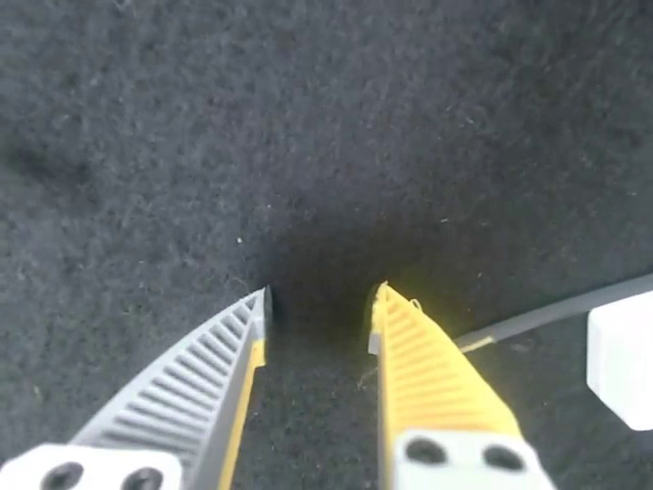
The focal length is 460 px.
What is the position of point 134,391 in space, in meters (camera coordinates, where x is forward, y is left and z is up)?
(0.086, 0.033, -0.028)

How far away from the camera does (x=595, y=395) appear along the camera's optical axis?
127 mm

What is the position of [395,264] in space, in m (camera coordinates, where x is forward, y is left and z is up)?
(0.108, -0.019, -0.006)

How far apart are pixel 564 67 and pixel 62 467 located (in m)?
0.112

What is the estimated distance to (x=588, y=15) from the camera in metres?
0.089

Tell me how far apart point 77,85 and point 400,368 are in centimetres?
8.3

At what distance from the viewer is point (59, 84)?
0.090 m

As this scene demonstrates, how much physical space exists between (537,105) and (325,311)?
6.4 centimetres

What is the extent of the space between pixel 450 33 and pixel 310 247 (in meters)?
0.052

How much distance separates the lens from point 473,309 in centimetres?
11.4

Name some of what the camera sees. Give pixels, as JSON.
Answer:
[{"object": "thin black cable", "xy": [540, 322]}]

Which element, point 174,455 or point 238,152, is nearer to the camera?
point 174,455

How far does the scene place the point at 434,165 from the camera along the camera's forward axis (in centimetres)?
9.9

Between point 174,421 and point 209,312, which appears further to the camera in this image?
point 209,312

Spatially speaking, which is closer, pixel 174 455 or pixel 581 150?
pixel 174 455

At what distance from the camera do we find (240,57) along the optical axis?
0.291ft

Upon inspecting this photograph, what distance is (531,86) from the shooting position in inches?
3.70

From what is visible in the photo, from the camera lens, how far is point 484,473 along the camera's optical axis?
0.067 meters
